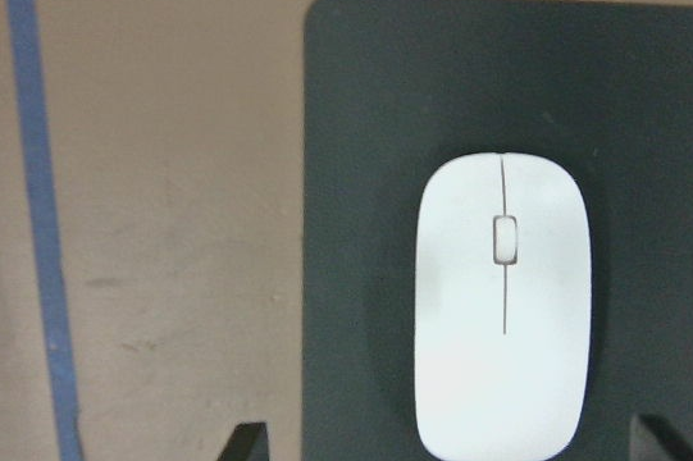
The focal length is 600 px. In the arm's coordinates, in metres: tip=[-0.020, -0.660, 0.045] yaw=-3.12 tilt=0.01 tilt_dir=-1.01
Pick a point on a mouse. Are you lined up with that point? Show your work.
Mouse: pixel (502, 306)
Where the gripper would land: (438, 377)
Gap right in the picture ≈ 0.022 m
Gap up in the picture ≈ 0.024 m
Picture right, in the arm's axes = (cos(yaw), sin(yaw)) = (cos(-3.12), sin(-3.12)) = (-1.000, -0.022)
Picture up, in the arm's axes = (-sin(yaw), cos(yaw)) = (0.022, -1.000)
Move = gap right × picture right + gap up × picture up = 0.022 × (-1.000, -0.022) + 0.024 × (0.022, -1.000) = (-0.021, -0.024) m
New position = tip + move = (-0.020, -0.660) + (-0.021, -0.024) = (-0.041, -0.684) m
Distance to move = √((-0.021)² + (-0.024)²) = 0.032 m
Lined up (within 0.02 m)? 0.032 ≥ 0.02, so no
